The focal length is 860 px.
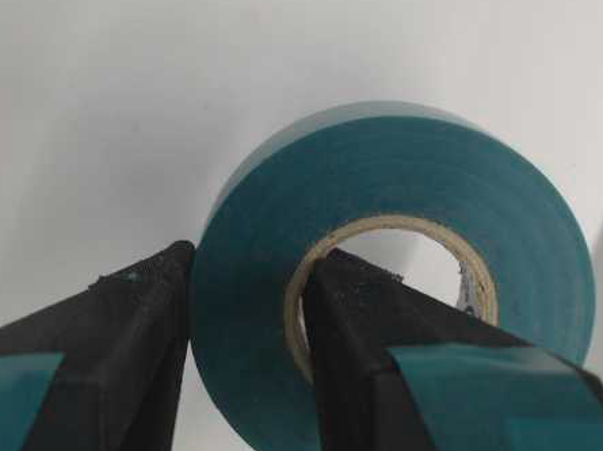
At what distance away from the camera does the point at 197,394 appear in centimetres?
19.8

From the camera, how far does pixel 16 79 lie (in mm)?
184

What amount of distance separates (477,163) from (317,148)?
23 mm

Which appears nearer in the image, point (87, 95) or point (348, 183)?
point (348, 183)

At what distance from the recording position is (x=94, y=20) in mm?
183

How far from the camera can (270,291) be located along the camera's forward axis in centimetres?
13.0

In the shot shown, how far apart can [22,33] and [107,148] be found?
0.03 m

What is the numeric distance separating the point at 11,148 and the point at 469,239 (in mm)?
107

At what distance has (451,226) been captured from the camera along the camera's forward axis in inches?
5.03

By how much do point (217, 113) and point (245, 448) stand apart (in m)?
0.08

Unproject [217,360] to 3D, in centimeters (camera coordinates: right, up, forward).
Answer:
(-1.3, -2.1, 13.3)

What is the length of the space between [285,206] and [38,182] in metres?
0.08

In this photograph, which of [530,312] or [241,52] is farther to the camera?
[241,52]

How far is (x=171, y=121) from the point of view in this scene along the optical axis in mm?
188

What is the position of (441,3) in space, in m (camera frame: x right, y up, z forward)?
(0.030, 0.048, 0.188)

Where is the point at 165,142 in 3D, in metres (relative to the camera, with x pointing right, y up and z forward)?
(-0.030, 0.018, 0.188)

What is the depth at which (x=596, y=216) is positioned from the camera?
0.20m

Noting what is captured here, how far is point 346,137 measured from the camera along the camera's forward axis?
0.12m

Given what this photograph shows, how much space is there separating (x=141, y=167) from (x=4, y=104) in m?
0.03

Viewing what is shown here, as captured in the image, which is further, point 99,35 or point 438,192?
point 99,35

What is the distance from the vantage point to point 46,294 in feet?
0.46
